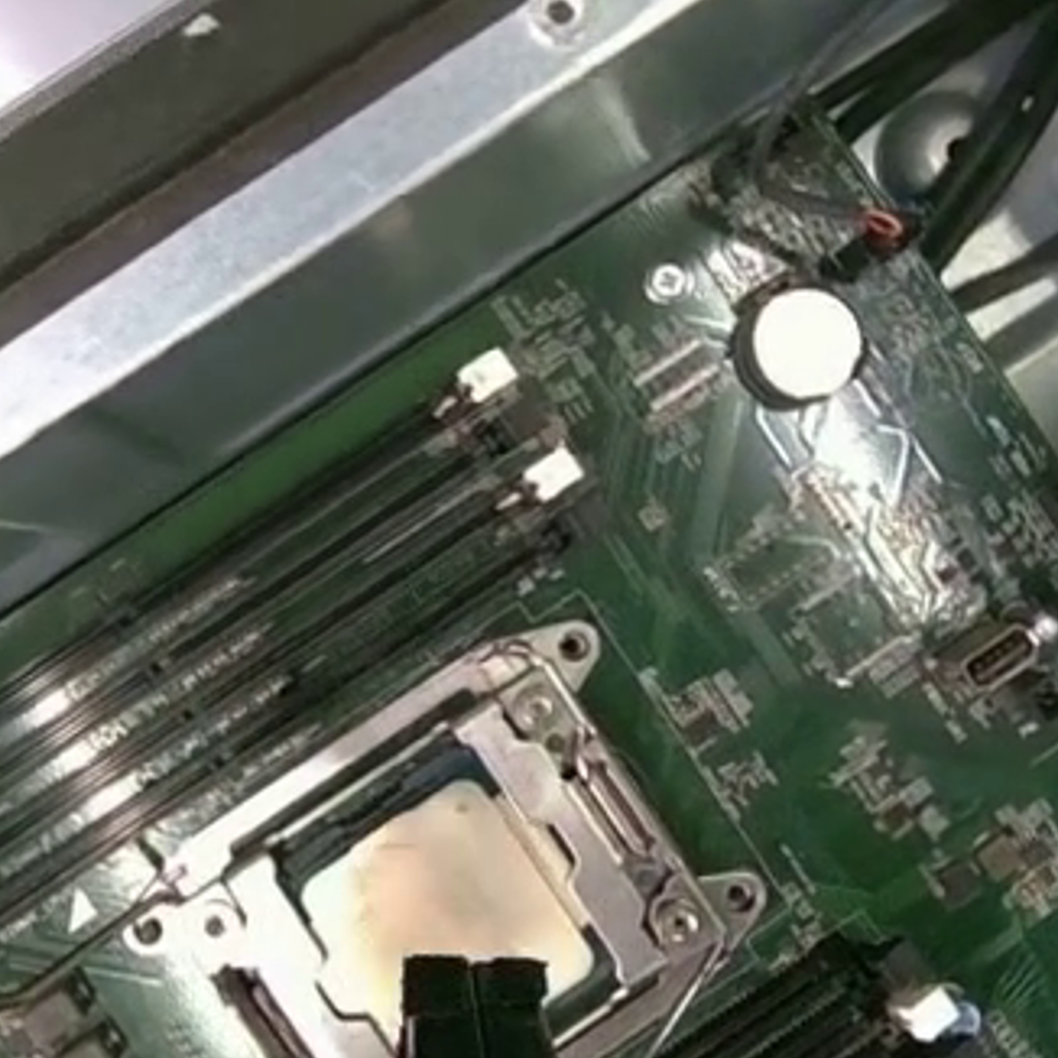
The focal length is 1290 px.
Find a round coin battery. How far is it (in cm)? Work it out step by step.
Pixel: (796, 342)
Opposite edges: (767, 285), (825, 401)
Span in the image = sqrt((825 - 767)^2 + (401 - 285)^2) = 130 px
Actual span: about 2.4 cm
Depth = focal length * actual span / span in the image = 1290 * 2.4 / 130 = 23.8 cm
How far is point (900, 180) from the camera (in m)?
0.257
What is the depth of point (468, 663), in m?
0.236
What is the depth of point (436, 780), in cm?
23.3
